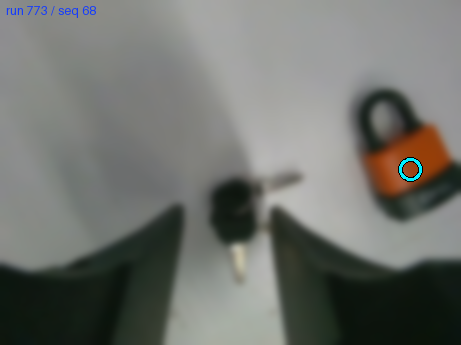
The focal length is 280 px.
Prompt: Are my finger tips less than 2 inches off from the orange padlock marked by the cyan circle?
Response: No.

